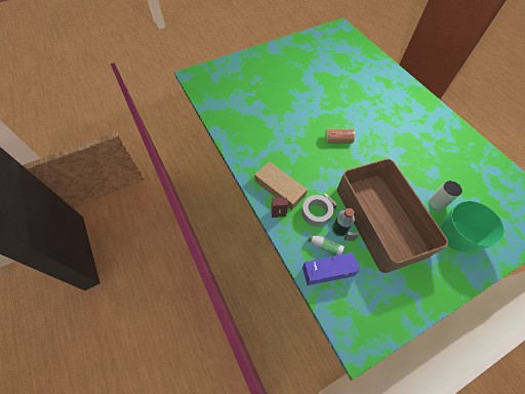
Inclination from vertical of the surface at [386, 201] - 90°
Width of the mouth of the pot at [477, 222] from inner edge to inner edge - 16.6cm
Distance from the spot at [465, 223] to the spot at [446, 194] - 15.7cm
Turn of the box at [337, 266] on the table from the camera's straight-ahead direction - 79°
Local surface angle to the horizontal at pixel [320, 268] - 0°
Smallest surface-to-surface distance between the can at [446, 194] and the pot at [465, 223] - 2.9cm
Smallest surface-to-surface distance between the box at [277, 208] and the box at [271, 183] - 1.4cm
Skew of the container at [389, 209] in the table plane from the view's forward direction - 19°
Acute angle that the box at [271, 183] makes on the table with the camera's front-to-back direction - 48°
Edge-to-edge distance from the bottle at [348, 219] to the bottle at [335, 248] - 4.0cm
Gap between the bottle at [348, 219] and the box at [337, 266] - 8.6cm
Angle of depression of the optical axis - 60°
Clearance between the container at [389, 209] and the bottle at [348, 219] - 3.5cm
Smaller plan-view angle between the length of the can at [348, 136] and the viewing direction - 89°
